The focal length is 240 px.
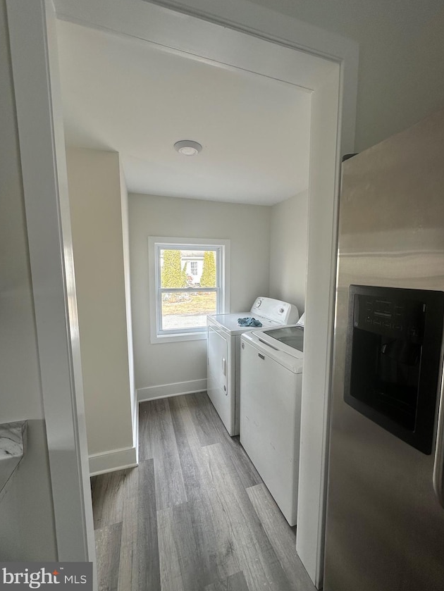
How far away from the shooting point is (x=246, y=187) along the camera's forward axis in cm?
237

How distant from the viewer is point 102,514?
151cm

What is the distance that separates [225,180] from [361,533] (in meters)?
2.37

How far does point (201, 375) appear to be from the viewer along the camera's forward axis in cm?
299

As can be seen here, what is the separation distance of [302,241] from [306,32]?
1.85m

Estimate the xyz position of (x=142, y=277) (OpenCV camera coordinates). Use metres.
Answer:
(-0.90, -0.20, 2.66)

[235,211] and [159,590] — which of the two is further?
[235,211]

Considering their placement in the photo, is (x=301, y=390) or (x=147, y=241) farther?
(x=147, y=241)

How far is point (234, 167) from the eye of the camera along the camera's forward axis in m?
1.87

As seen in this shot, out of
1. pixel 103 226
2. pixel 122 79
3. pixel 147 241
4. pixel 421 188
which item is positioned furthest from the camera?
pixel 147 241

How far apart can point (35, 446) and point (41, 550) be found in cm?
34

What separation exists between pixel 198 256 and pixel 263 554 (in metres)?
2.59

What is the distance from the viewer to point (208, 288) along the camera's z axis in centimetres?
303

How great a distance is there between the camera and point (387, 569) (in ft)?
2.41

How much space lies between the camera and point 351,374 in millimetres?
842

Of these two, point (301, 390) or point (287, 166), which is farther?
point (287, 166)

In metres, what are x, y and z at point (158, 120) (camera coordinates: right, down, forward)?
(-0.35, -0.96, 1.28)

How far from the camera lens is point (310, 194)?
1088mm

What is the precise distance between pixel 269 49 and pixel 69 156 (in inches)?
54.2

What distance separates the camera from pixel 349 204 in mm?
826

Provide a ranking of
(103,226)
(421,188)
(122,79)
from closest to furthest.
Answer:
1. (421,188)
2. (122,79)
3. (103,226)

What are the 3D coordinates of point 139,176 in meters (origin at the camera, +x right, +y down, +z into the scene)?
(-0.73, -1.06, 2.07)

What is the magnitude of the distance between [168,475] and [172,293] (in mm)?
1797
